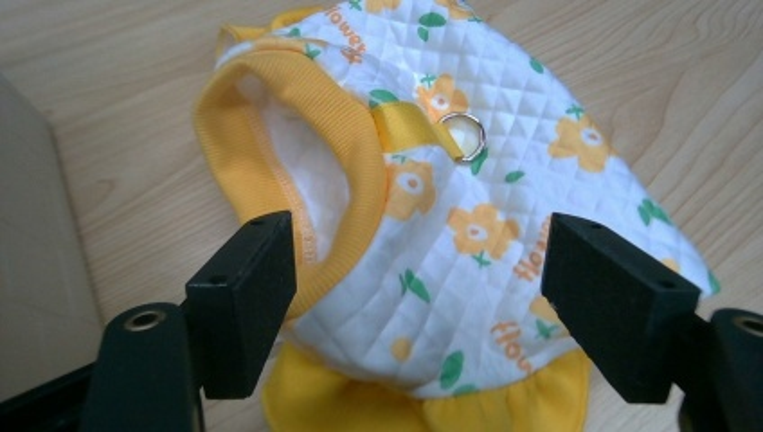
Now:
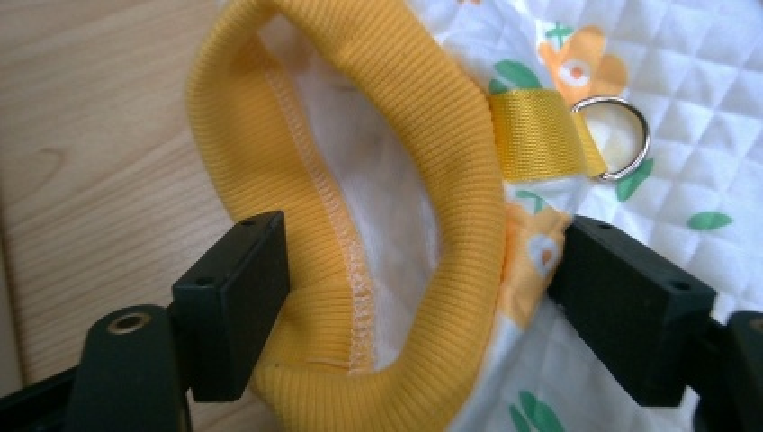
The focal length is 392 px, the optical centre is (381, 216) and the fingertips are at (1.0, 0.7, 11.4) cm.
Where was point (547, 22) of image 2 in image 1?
[421, 74]
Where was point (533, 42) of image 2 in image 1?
[409, 84]
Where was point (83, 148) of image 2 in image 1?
[126, 177]
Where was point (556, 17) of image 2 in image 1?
[426, 70]
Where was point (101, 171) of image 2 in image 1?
[139, 190]
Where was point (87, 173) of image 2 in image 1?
[129, 192]
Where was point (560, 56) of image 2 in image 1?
[430, 93]
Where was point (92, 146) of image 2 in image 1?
[132, 176]
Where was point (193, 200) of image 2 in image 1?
[202, 202]
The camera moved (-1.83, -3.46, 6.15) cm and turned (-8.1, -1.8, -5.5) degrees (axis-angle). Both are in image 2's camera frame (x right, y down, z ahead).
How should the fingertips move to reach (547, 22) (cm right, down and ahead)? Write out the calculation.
Same point in image 1: (421, 74)
Lens distortion: small
Corrected for the turn = (421, 74) rotated by (8.1, 1.8, 5.5) degrees = (454, 12)
Disparity in x = 454 - 547 = -93 px
Pixels from centre = 454 - 381 = 73 px
Depth = (focal length · move right - pixels from centre · move ahead) / disparity = (392 · (-1.83) - 73 · 6.15) / (-93) = (-717.36 - 448.95) / (-93) = -1166.31 / (-93) = 12.5 cm
Right of the camera = (x - centre x) · depth / focal length = (547 - 381) · 12.5 / 392 = 5.3 cm
Down from the camera = (y - centre y) · depth / focal length = (22 - 216) · 12.5 / 392 = -6.2 cm
Offset = (right, down, depth) - fingertips = (5.3, -6.2, 12.5) - (1.0, 0.7, 11.4) = (4.3, -6.9, 1.1) cm
Between the fingers? no
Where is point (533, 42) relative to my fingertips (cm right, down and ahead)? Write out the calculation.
Same point in image 1: (409, 84)
Lens distortion: small
Corrected for the turn = (409, 84) rotated by (8.1, 1.8, 5.5) degrees = (440, 22)
Disparity in x = 440 - 533 = -93 px
Pixels from centre = 440 - 381 = 59 px
Depth = (focal length · move right - pixels from centre · move ahead) / disparity = (392 · (-1.83) - 59 · 6.15) / (-93) = (-717.36 - 362.85) / (-93) = -1080.21 / (-93) = 11.6 cm
Right of the camera = (x - centre x) · depth / focal length = (533 - 381) · 11.6 / 392 = 4.5 cm
Down from the camera = (y - centre y) · depth / focal length = (42 - 216) · 11.6 / 392 = -5.1 cm
Offset = (right, down, depth) - fingertips = (4.5, -5.1, 11.6) - (1.0, 0.7, 11.4) = (3.5, -5.8, 0.2) cm
Between the fingers? no
